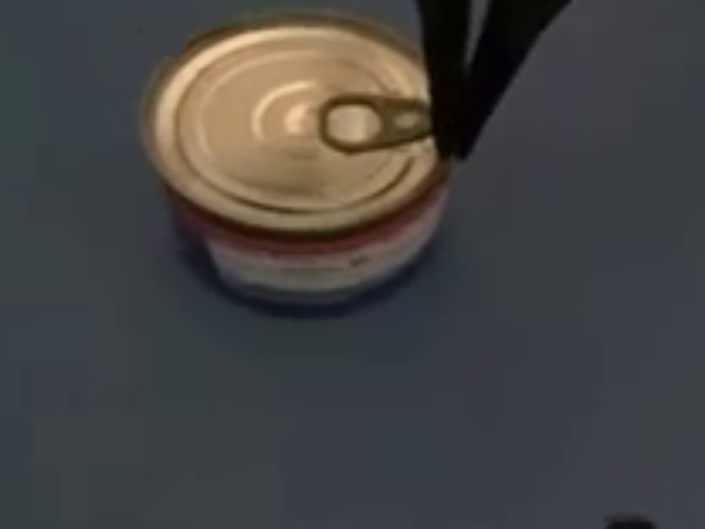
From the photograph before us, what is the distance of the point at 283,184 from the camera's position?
0.313 meters

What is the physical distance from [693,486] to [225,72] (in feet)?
0.576

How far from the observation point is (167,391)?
0.317 meters

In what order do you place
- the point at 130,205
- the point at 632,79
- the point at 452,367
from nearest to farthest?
the point at 452,367
the point at 130,205
the point at 632,79

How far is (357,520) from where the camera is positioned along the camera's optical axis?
289mm

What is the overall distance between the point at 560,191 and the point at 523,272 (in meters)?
0.037

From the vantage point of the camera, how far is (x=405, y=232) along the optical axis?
0.320 metres

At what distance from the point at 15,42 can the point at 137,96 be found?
0.048m

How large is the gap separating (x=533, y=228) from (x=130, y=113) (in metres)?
0.136

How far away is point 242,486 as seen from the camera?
0.297 meters

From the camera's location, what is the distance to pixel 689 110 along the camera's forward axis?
0.388m

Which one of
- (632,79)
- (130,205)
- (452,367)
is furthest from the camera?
(632,79)

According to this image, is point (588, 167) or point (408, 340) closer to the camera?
point (408, 340)

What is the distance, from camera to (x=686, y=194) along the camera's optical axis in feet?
1.187

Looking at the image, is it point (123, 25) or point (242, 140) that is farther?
point (123, 25)

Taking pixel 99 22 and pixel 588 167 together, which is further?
pixel 99 22

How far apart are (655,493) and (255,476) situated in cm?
10.7

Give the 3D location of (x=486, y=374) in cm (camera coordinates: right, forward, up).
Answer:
(3.9, 31.8, -3.2)

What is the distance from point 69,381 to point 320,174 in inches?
3.46

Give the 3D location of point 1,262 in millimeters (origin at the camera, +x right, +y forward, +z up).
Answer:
(-98, 348, -1)

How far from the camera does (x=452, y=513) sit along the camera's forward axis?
29.0cm

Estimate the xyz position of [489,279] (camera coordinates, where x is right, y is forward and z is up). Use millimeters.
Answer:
(42, 340, -5)

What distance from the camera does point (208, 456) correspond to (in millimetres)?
304
